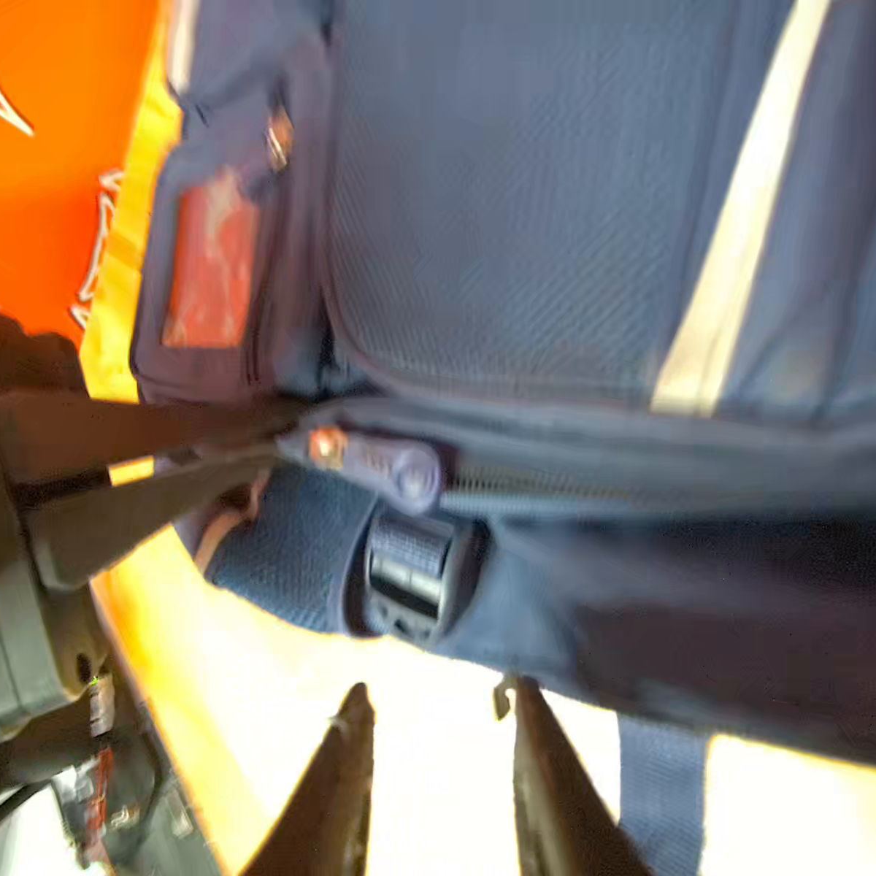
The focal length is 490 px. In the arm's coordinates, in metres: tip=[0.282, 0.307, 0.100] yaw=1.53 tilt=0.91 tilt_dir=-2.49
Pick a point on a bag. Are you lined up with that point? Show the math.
Bag: at (705, 296)
Where the gripper would land if it went straight down: (523, 664)
Offset right in the picture ≈ 0.051 m
Offset up in the picture ≈ 0.066 m
Picture right, in the arm's axes = (cos(yaw), sin(yaw)) = (cos(1.53), sin(1.53)) = (0.041, 0.999)
Picture up, in the arm's axes = (-sin(yaw), cos(yaw)) = (-0.999, 0.041)
Move = offset right × picture right + offset up × picture up = 0.051 × (0.041, 0.999) + 0.066 × (-0.999, 0.041) = (-0.064, 0.054) m
New position = tip + move = (0.282, 0.307) + (-0.064, 0.054) = (0.218, 0.361) m
Distance to move = √((-0.064)² + 0.054²) = 0.084 m
Lined up (within 0.02 m)? 0.084 ≥ 0.02, so no
